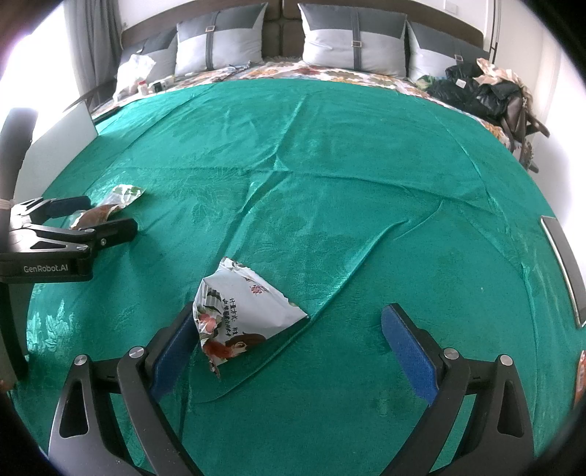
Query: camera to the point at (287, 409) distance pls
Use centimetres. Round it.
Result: Approximately 9 centimetres
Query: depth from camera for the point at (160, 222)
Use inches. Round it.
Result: Approximately 6 inches
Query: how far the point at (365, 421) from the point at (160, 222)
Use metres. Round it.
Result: Approximately 0.20 metres
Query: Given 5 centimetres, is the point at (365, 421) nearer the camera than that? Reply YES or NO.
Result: NO
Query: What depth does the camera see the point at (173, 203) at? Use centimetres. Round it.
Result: Approximately 17 centimetres
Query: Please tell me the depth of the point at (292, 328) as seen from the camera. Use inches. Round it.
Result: Approximately 5 inches
